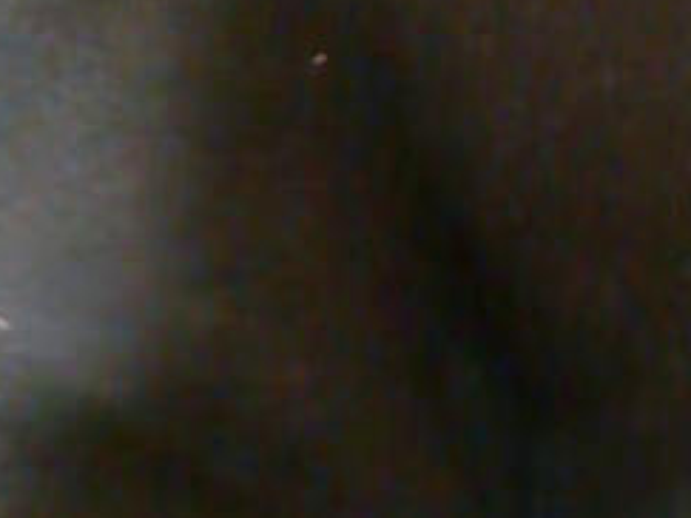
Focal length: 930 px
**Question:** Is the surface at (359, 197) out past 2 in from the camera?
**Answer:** yes

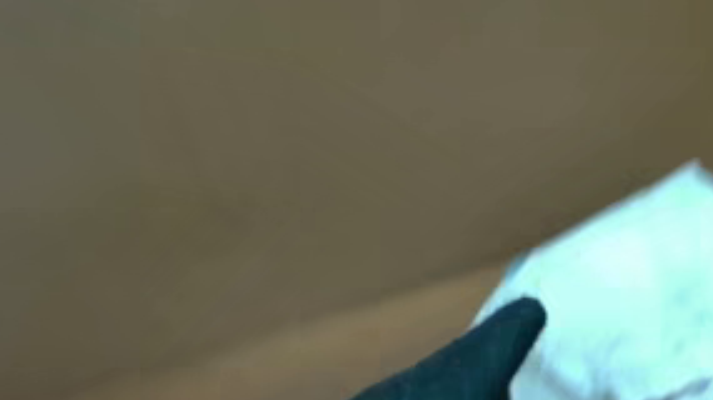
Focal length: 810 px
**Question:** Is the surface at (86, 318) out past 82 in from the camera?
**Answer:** no

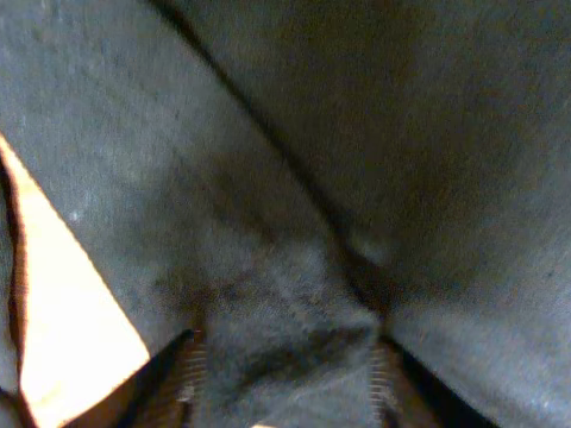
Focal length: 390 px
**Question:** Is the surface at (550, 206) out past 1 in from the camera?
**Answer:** yes

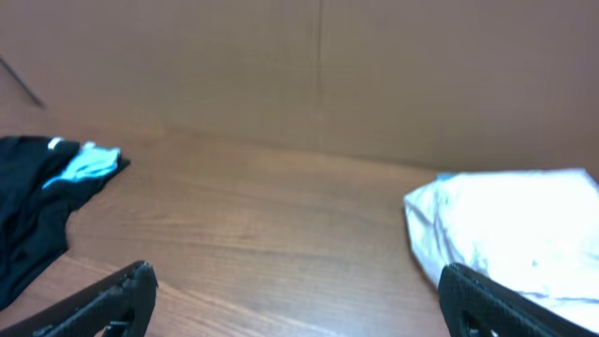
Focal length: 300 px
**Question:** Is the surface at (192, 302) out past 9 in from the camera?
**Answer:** yes

